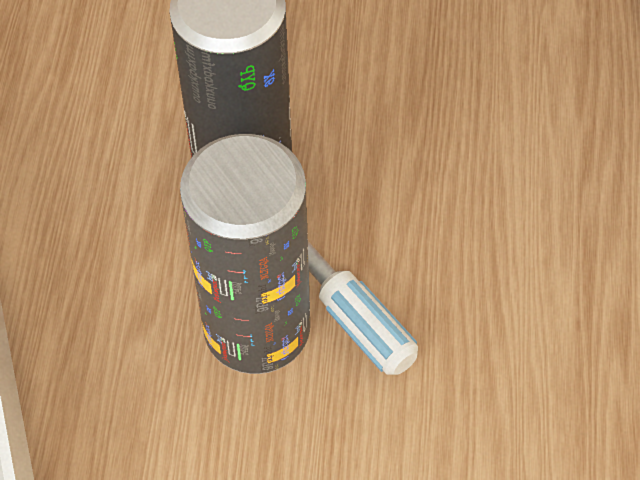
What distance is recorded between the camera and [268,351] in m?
0.69

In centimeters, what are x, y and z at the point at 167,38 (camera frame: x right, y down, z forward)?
(-8.6, -11.4, 82.5)

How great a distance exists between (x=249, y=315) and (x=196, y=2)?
0.473 feet

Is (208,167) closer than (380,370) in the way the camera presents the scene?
Yes

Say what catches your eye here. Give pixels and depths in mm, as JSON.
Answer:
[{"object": "screwdriver", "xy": [363, 317], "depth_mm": 707}]

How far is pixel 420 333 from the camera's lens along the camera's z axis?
0.72 m

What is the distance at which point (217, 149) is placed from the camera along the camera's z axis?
0.62 meters

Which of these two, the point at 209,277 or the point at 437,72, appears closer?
the point at 209,277

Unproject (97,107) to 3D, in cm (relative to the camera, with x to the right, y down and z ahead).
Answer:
(-12.2, -7.3, 80.0)

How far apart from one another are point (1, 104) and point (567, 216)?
0.31 m

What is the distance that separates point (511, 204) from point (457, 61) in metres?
0.10

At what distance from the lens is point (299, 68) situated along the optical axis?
0.81 metres

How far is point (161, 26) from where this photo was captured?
0.83 m

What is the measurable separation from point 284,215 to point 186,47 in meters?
0.11

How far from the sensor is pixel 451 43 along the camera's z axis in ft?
2.69

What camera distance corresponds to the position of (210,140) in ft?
2.35

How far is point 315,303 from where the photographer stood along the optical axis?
73.5cm

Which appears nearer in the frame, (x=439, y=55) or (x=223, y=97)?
(x=223, y=97)
